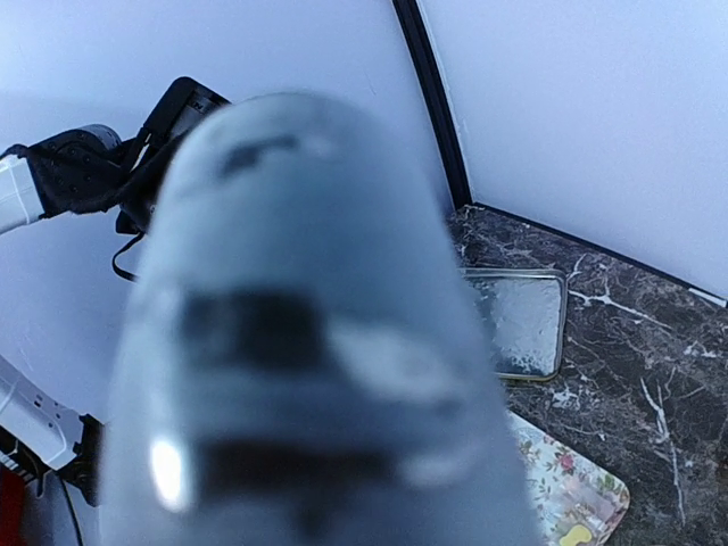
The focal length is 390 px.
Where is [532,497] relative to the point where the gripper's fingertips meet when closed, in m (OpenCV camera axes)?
(0.164, 0.152, 0.197)

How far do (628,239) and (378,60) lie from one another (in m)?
0.498

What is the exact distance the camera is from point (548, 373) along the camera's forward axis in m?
0.391

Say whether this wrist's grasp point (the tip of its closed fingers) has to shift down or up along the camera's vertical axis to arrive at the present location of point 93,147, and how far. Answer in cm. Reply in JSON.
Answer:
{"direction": "up", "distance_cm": 14.5}

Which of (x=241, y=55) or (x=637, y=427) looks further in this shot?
(x=241, y=55)

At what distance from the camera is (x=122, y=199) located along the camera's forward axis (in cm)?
25.2

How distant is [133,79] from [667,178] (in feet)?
2.353

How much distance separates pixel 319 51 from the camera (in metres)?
0.548

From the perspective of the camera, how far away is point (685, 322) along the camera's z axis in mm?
355

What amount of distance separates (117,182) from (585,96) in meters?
0.542

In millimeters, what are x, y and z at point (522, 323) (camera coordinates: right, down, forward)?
(216, 63, 463)

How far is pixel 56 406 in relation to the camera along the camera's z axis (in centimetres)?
33.8

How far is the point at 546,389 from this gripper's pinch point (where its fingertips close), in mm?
364

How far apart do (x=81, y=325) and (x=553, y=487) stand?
0.663 meters

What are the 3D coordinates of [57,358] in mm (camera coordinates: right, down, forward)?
(-484, 139, 501)

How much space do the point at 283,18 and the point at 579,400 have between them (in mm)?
645

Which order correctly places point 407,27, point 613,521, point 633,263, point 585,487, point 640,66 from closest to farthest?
1. point 613,521
2. point 585,487
3. point 640,66
4. point 633,263
5. point 407,27

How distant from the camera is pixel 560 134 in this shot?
49.7cm

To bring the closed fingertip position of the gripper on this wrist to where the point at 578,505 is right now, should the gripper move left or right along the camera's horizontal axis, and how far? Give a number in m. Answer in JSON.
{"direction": "right", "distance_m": 0.200}

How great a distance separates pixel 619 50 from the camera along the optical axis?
1.111ft

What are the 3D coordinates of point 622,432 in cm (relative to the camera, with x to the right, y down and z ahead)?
(26.9, 15.8, 30.3)

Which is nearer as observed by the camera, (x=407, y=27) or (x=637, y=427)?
(x=637, y=427)

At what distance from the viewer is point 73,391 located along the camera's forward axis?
1.734ft

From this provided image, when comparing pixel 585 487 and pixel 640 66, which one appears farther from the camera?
pixel 640 66

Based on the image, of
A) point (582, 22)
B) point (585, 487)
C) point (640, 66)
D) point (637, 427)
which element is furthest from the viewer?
point (582, 22)

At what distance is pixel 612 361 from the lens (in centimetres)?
37.0

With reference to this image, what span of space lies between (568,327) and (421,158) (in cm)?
42.3
